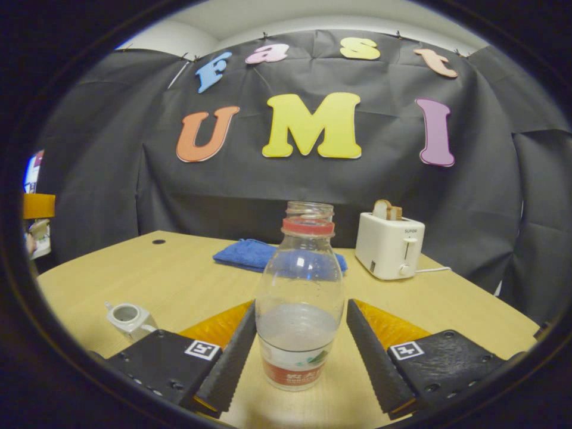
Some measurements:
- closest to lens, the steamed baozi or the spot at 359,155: Not in view.
- the spot at 196,99 depth: 0.822 meters.
- the spot at 243,186 z distance from camera: 0.716 meters.
- blue towel (x, y): 248,253
